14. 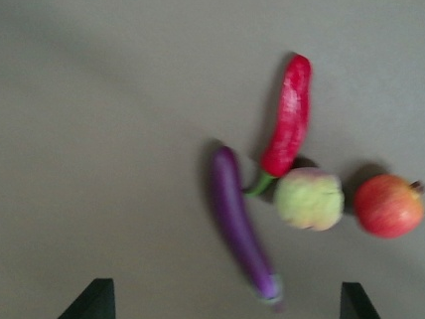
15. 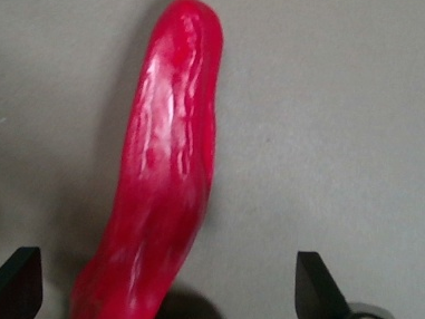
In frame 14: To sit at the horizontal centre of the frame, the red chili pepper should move left.
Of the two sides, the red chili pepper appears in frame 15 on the left.
